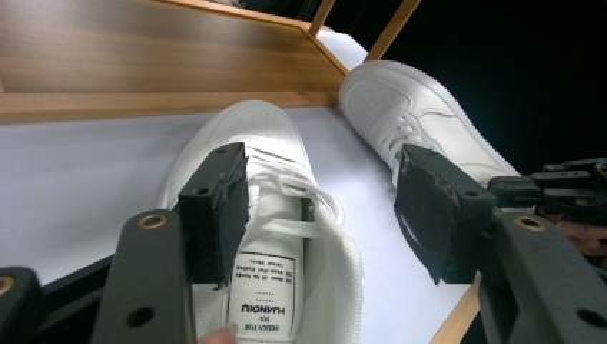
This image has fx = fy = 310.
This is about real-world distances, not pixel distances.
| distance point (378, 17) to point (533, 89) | 0.670m. |
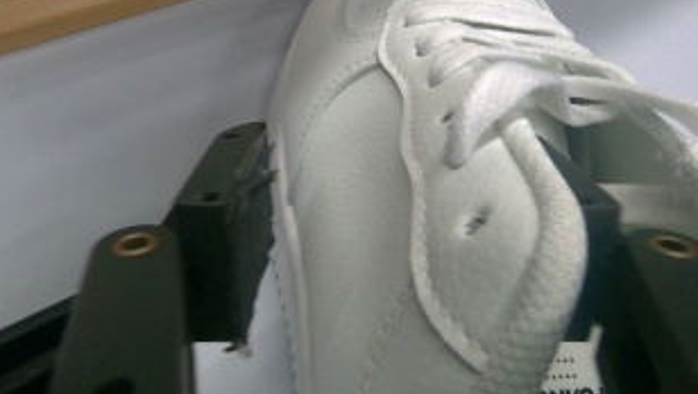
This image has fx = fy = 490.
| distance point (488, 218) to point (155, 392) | 0.051m. |
